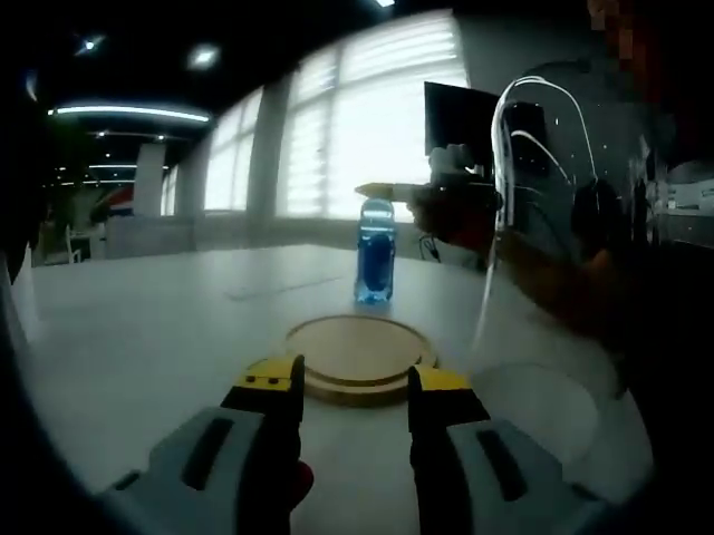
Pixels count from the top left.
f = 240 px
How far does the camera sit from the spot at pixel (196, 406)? 12.3 cm
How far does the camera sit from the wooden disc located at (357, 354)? 22.0 cm
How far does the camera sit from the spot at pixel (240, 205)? 254.5 cm
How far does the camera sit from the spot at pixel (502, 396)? 15.8 cm
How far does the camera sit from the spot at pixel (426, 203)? 36.3 cm
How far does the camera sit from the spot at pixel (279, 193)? 212.6 cm
